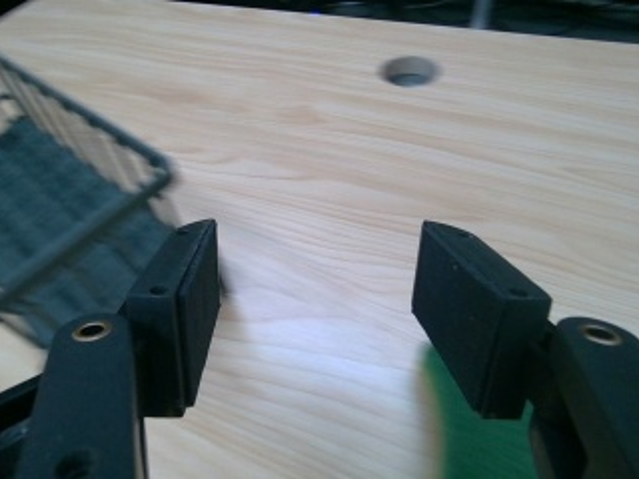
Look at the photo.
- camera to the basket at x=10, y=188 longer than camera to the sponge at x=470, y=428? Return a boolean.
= true
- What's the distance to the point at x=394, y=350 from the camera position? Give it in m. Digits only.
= 0.223
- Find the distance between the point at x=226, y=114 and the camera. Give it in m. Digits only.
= 0.364
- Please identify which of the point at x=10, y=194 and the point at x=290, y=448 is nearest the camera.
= point at x=290, y=448
